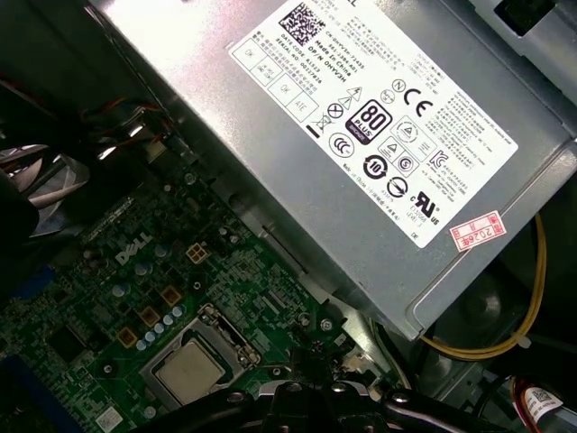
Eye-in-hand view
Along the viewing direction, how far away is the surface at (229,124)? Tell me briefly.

The camera is 9.9 centimetres from the surface at (229,124).

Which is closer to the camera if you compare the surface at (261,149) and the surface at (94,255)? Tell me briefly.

The surface at (261,149) is in front.

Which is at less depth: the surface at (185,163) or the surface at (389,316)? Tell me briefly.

The surface at (389,316) is nearer the lens.

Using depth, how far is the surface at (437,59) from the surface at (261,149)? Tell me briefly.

Around 5.9 centimetres, point to point.

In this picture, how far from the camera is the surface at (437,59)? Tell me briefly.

Roughly 10.4 centimetres from the viewpoint.

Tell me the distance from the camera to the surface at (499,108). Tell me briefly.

10.3 centimetres.

